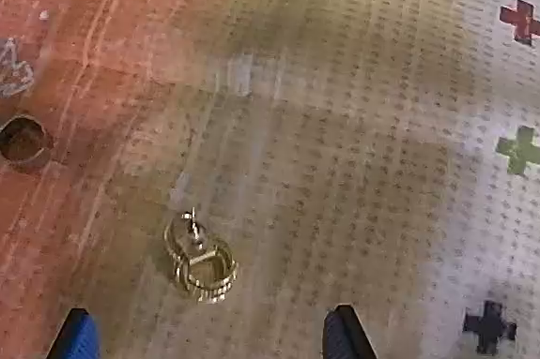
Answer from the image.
width of the gold earring in scene	2 centimetres
the gold earring size along longest axis	3 centimetres
the gold earring z distance from camera	17 centimetres
